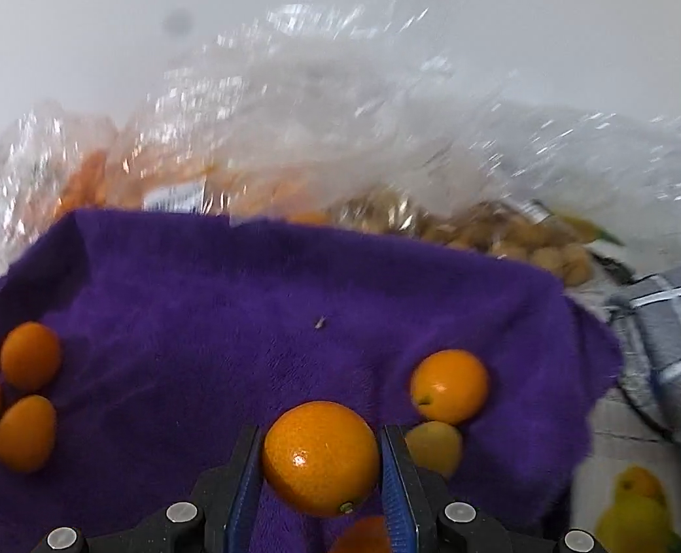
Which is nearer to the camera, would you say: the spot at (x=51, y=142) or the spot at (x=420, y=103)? The spot at (x=420, y=103)
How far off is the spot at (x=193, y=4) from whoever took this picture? Approx. 0.251m
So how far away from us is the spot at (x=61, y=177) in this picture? Approx. 0.262m
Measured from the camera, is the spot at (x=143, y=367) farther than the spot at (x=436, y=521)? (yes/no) Yes
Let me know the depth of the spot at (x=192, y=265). Approx. 0.236m
